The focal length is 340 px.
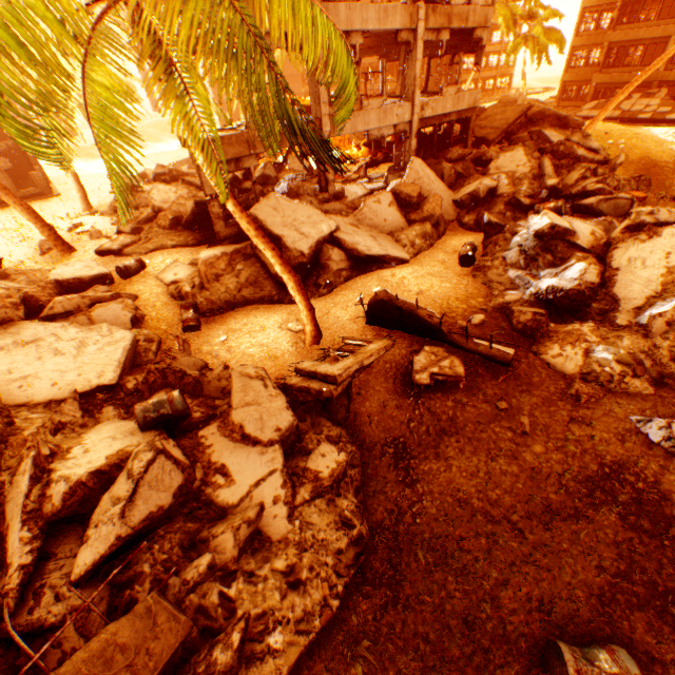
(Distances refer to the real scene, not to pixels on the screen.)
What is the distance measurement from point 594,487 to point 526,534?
4.87ft

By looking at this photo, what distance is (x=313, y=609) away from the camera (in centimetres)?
475

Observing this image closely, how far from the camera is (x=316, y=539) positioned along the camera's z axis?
17.4ft

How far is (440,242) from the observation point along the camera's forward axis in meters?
13.1

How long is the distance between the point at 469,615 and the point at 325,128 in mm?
14033

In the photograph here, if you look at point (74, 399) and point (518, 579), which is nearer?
point (518, 579)

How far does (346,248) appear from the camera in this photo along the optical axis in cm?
1092

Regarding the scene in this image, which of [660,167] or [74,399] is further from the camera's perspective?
[660,167]

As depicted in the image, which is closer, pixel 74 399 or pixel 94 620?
pixel 94 620

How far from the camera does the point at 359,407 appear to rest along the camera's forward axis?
747cm

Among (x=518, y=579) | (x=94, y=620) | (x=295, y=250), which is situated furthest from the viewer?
(x=295, y=250)

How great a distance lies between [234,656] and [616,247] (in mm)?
11774

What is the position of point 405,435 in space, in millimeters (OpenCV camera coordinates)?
(1396, 2002, 6926)

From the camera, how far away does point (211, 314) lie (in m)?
10.8

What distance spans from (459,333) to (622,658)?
556 cm

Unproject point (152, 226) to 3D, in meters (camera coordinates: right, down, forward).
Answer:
(-8.45, -5.08, 15.40)

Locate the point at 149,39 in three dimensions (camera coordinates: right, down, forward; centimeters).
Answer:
(-266, -420, 476)

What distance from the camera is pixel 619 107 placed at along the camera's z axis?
97.9ft

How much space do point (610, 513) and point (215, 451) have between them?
260 inches

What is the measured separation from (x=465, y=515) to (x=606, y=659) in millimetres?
2114

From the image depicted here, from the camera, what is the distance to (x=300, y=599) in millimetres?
4746

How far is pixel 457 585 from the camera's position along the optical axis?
4832mm

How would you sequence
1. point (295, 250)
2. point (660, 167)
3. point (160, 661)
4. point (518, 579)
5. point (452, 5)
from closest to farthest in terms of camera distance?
point (160, 661) < point (518, 579) < point (295, 250) < point (452, 5) < point (660, 167)
